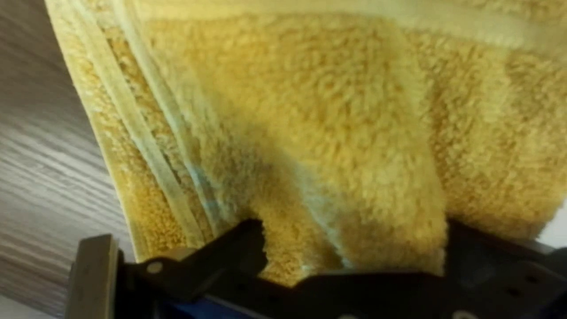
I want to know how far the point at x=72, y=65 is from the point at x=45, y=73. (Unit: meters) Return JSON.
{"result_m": 0.012}
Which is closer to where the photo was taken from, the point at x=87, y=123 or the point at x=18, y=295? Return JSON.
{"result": "point at x=87, y=123"}
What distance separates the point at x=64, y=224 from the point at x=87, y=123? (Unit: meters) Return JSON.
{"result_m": 0.053}
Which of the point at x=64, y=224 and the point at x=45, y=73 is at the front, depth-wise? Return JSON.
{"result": "point at x=45, y=73"}
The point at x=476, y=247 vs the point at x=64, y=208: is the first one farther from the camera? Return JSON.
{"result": false}
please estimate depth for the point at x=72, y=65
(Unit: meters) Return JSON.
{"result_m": 0.104}
